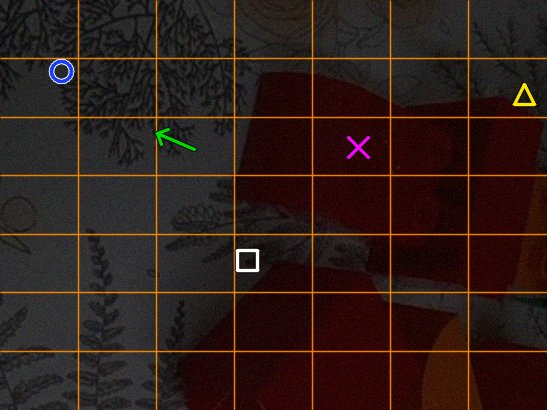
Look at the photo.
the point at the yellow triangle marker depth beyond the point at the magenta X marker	7 centimetres
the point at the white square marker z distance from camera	19 centimetres
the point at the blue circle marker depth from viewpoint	16 centimetres
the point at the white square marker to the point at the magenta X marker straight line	4 centimetres
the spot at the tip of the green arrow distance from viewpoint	17 centimetres
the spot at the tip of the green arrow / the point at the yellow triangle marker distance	13 centimetres
